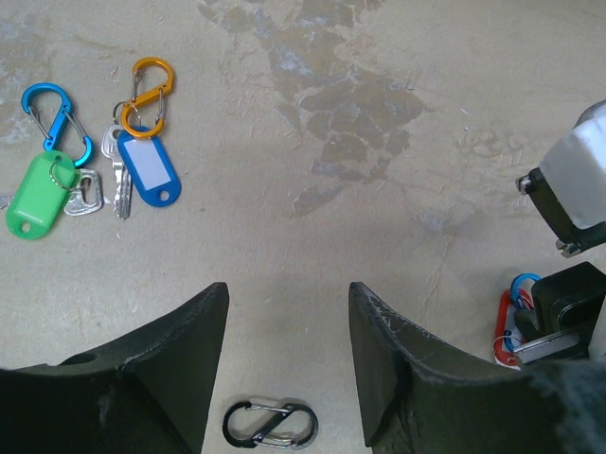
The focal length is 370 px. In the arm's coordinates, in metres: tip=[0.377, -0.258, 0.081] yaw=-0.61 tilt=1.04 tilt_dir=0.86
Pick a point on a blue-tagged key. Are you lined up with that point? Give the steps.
Blue-tagged key: at (146, 160)
Going straight down, the gripper lands at: (272, 296)
Error right in the picture: about -0.072 m
Error up in the picture: about 0.073 m
Picture right, in the arm's axes = (cos(yaw), sin(yaw)) = (cos(-0.61), sin(-0.61)) = (0.820, -0.573)
Picture up, in the arm's axes = (-sin(yaw), cos(yaw)) = (0.573, 0.820)
Move = error right * picture right + error up * picture up = -0.072 * (0.820, -0.573) + 0.073 * (0.573, 0.820) = (-0.017, 0.101) m
Goal = tip + move = (0.377, -0.258) + (-0.017, 0.101) = (0.360, -0.157) m
Length of the move = sqrt((-0.017)^2 + 0.101^2) = 0.102 m
Lined up (within 0.02 m)? 0.102 >= 0.02, so no
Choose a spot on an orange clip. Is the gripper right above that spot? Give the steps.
Orange clip: at (156, 94)
Going straight down, the gripper lands at: (272, 296)
Error right in the picture: about -0.069 m
Error up in the picture: about 0.113 m
Picture right, in the arm's axes = (cos(yaw), sin(yaw)) = (cos(-0.61), sin(-0.61)) = (0.820, -0.573)
Picture up, in the arm's axes = (-sin(yaw), cos(yaw)) = (0.573, 0.820)
Move = error right * picture right + error up * picture up = -0.069 * (0.820, -0.573) + 0.113 * (0.573, 0.820) = (0.008, 0.132) m
Goal = tip + move = (0.377, -0.258) + (0.008, 0.132) = (0.385, -0.126) m
Length of the move = sqrt(0.008^2 + 0.132^2) = 0.132 m
Lined up (within 0.02 m)? 0.132 >= 0.02, so no
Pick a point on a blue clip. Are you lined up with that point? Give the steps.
Blue clip: at (63, 117)
Going straight down, the gripper lands at: (272, 296)
Error right in the picture: about -0.116 m
Error up in the picture: about 0.094 m
Picture right, in the arm's axes = (cos(yaw), sin(yaw)) = (cos(-0.61), sin(-0.61)) = (0.820, -0.573)
Picture up, in the arm's axes = (-sin(yaw), cos(yaw)) = (0.573, 0.820)
Move = error right * picture right + error up * picture up = -0.116 * (0.820, -0.573) + 0.094 * (0.573, 0.820) = (-0.041, 0.144) m
Goal = tip + move = (0.377, -0.258) + (-0.041, 0.144) = (0.336, -0.114) m
Length of the move = sqrt((-0.041)^2 + 0.144^2) = 0.150 m
Lined up (within 0.02 m)? 0.150 >= 0.02, so no
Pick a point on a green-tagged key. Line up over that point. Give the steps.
Green-tagged key: at (41, 196)
Going straight down, the gripper lands at: (272, 296)
Error right in the picture: about -0.121 m
Error up in the picture: about 0.049 m
Picture right, in the arm's axes = (cos(yaw), sin(yaw)) = (cos(-0.61), sin(-0.61)) = (0.820, -0.573)
Picture up, in the arm's axes = (-sin(yaw), cos(yaw)) = (0.573, 0.820)
Move = error right * picture right + error up * picture up = -0.121 * (0.820, -0.573) + 0.049 * (0.573, 0.820) = (-0.071, 0.110) m
Goal = tip + move = (0.377, -0.258) + (-0.071, 0.110) = (0.306, -0.148) m
Length of the move = sqrt((-0.071)^2 + 0.110^2) = 0.131 m
Lined up before the move (within 0.02 m)? 0.131 >= 0.02, so no
